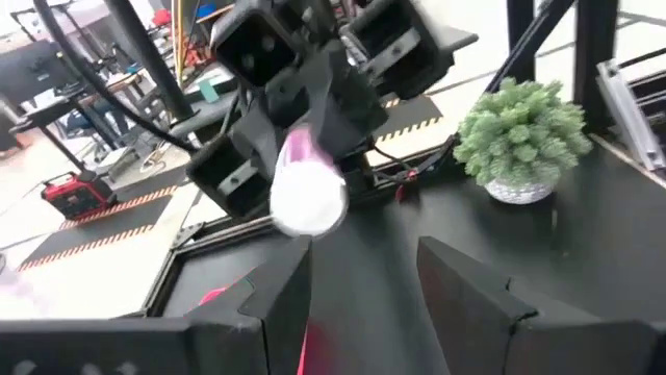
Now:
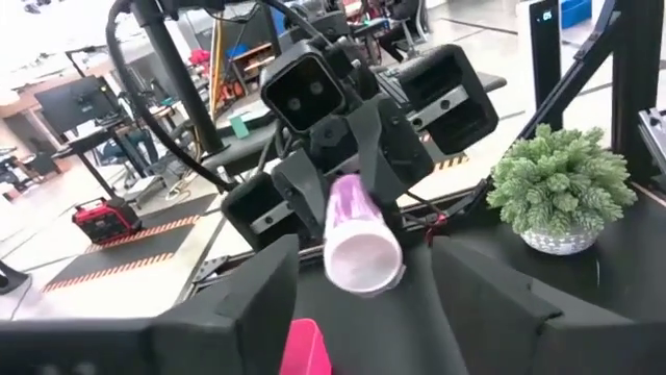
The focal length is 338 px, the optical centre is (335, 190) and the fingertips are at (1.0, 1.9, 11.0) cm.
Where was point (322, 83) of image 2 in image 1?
[272, 38]
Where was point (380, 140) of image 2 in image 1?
[330, 90]
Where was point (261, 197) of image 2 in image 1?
[225, 159]
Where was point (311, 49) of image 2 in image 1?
[258, 4]
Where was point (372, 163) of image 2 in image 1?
[321, 112]
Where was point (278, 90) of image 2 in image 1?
[230, 47]
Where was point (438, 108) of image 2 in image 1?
[390, 56]
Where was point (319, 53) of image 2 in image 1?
[267, 8]
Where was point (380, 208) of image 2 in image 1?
[332, 157]
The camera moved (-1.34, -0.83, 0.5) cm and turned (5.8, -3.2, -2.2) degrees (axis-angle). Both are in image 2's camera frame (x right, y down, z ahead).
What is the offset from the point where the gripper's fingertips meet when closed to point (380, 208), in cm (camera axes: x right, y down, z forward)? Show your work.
Match in image 1: (332, 157)
Lens distortion: small
Corrected for the turn = (332, 157) rotated by (-5.8, 3.2, 2.2) degrees = (351, 192)
Parallax in x = 351 - 380 = -29 px
Pixels from centre = 351 - 335 = 16 px
Depth = (focal length * move right - pixels from centre * move ahead) / parallax = (338 * (-1.34) - 16 * 0.5) / (-29) = (-452.92 - 8) / (-29) = -460.92 / (-29) = 15.9 cm
Right of the camera = (x - centre x) * depth / focal length = (380 - 335) * 15.9 / 338 = 2.1 cm
Down from the camera = (y - centre y) * depth / focal length = (208 - 190) * 15.9 / 338 = 0.8 cm
Offset = (right, down, depth) - fingertips = (2.1, 0.8, 15.9) - (1.0, 1.9, 11.0) = (1.1, -1.1, 4.9) cm
Between the fingers? no
